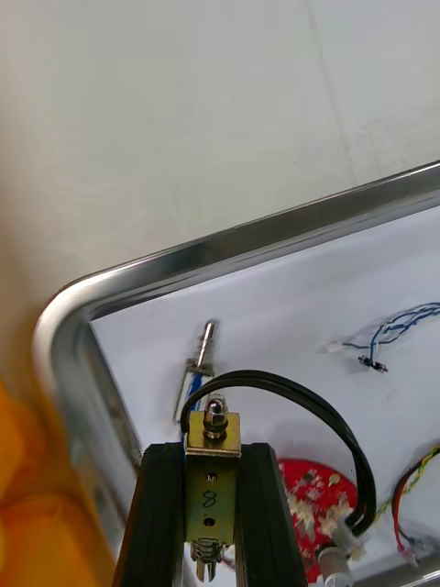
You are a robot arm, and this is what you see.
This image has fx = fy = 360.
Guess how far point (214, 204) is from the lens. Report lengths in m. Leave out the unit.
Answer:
0.184
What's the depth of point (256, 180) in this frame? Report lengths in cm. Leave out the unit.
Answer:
18.4
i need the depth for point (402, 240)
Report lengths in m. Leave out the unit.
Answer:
0.195
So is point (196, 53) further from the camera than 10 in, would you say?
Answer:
No
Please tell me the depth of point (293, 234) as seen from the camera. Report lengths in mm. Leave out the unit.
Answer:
161
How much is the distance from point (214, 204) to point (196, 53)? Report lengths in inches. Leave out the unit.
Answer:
2.8
